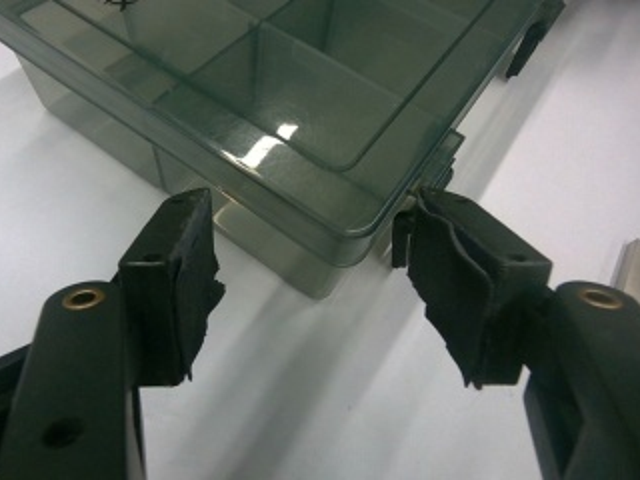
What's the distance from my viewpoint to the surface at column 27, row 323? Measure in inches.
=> ~4.5 in
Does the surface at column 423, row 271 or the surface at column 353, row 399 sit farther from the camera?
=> the surface at column 353, row 399
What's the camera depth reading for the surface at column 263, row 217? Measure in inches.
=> ~4.1 in
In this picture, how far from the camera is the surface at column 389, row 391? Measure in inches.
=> ~4.9 in
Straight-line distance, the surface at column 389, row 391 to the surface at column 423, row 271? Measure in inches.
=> ~1.8 in
